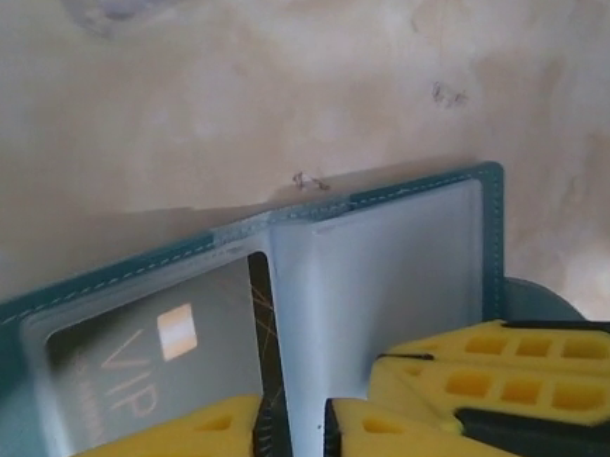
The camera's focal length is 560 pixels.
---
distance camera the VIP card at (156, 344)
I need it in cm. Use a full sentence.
Looking through the camera, the VIP card at (156, 344) is about 12.1 cm away.
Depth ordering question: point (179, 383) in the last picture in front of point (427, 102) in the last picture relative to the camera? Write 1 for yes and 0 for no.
1
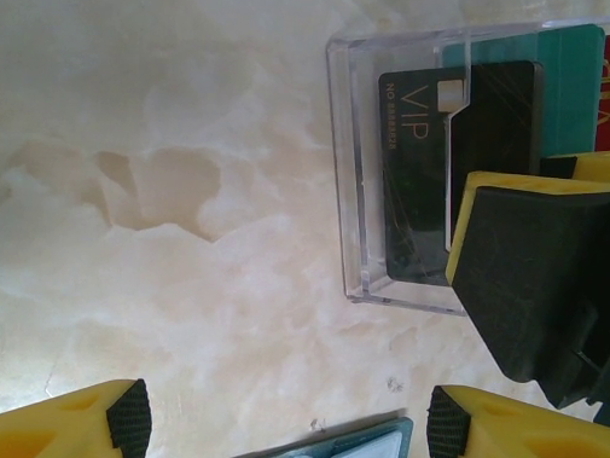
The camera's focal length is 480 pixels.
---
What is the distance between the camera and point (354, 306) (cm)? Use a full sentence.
The distance from the camera to point (354, 306) is 21.1 cm.
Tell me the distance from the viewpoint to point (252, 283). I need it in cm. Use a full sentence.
By my estimate, point (252, 283) is 17.1 cm from the camera.
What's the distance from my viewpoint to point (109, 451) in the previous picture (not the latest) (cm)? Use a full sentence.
Point (109, 451) in the previous picture (not the latest) sits 7.0 cm from the camera.
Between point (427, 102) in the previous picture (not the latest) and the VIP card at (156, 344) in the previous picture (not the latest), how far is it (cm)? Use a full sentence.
The Euclidean distance from the VIP card at (156, 344) in the previous picture (not the latest) to point (427, 102) in the previous picture (not the latest) measures 10.2 cm.
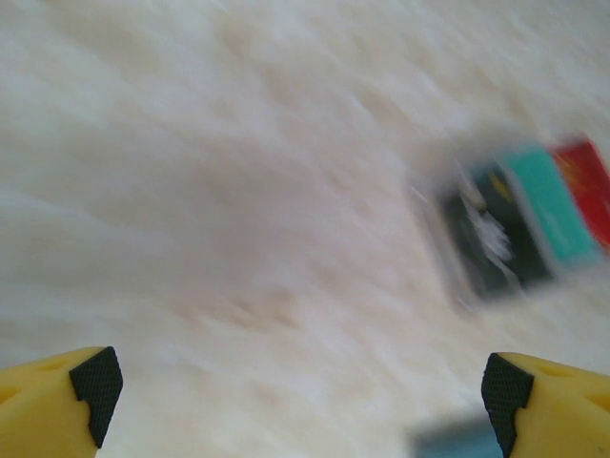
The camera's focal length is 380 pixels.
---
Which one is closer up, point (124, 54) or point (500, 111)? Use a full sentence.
Comparing how far point (124, 54) and point (500, 111) are from the camera, the nearer is point (124, 54).
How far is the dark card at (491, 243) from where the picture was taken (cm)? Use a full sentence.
The distance from the camera to the dark card at (491, 243) is 27.3 cm.
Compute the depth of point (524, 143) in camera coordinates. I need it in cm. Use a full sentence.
Point (524, 143) sits 36.2 cm from the camera.
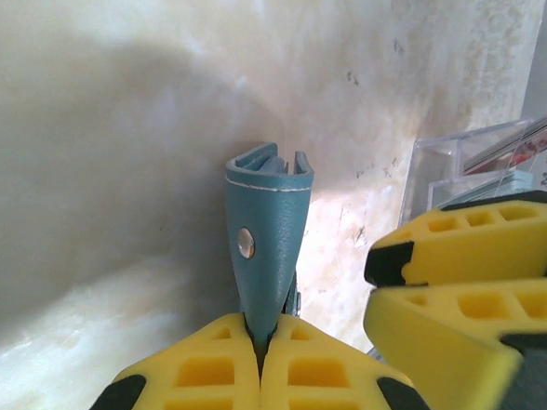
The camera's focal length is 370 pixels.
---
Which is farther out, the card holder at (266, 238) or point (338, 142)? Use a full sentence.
As for the card holder at (266, 238) and point (338, 142), the farther away is point (338, 142).
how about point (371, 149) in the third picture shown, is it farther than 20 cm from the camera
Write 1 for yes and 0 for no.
1
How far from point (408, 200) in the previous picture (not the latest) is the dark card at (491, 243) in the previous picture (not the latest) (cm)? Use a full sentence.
The vector from the dark card at (491, 243) in the previous picture (not the latest) to point (408, 200) in the previous picture (not the latest) has a length of 6.9 cm.
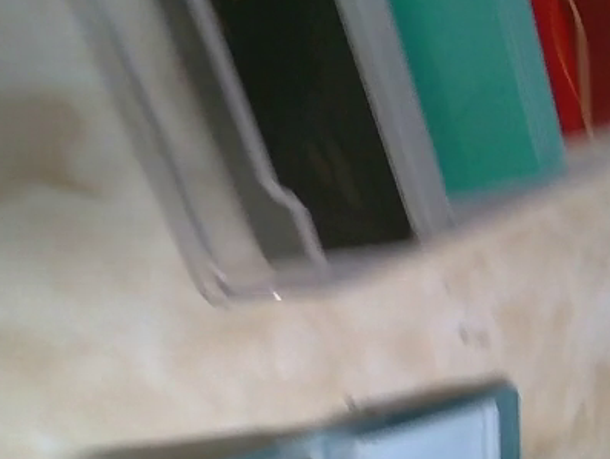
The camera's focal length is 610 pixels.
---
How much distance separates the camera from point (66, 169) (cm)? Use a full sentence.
The image puts point (66, 169) at a depth of 16.1 cm.
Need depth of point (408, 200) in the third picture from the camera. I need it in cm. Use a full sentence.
Relative to the camera, point (408, 200) in the third picture sits at a depth of 30.0 cm.
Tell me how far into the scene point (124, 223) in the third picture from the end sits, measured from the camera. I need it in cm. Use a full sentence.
The distance from the camera to point (124, 223) in the third picture from the end is 23.2 cm.
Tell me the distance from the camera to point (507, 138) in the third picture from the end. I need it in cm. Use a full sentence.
Relative to the camera, point (507, 138) in the third picture from the end sits at a depth of 35.7 cm.
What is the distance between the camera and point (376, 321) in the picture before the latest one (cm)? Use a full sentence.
Point (376, 321) in the picture before the latest one has a depth from the camera of 10.9 cm.
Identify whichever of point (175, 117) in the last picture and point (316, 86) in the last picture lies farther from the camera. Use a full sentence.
Given point (175, 117) in the last picture and point (316, 86) in the last picture, the farther one from the lens is point (175, 117) in the last picture.
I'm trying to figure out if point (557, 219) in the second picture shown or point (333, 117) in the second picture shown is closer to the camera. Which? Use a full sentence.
Of point (557, 219) in the second picture shown and point (333, 117) in the second picture shown, the shallower in depth is point (557, 219) in the second picture shown.
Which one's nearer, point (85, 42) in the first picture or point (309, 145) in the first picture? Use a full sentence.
Of point (309, 145) in the first picture and point (85, 42) in the first picture, the one nearer the lens is point (85, 42) in the first picture.
